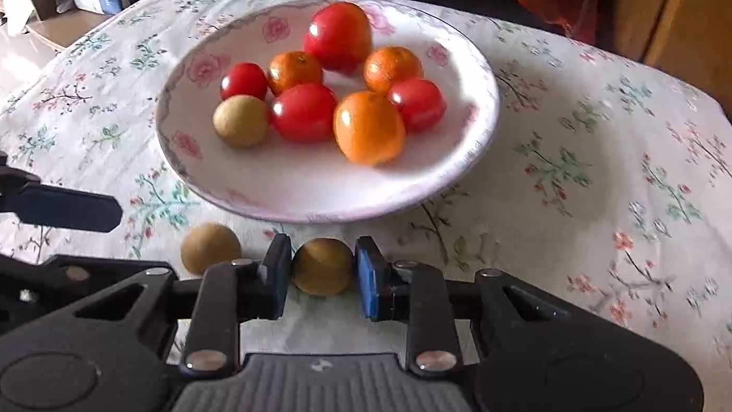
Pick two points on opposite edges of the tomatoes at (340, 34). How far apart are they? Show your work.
True size ≈ 4.4 cm
Endpoints: (328, 71), (351, 3)
Size in the image = √((351 - 328)² + (71 - 3)²) = 72 px
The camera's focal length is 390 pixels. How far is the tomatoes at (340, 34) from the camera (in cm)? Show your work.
Depth = focal length × true size / size in the image = 390 × 4.4 / 72 = 23.8 cm
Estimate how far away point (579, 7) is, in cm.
33.8
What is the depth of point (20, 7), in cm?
74.9
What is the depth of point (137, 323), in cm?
6.3
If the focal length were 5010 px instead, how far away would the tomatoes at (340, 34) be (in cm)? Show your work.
Depth = focal length × true size / size in the image = 5010 × 4.4 / 72 = 306.2 cm
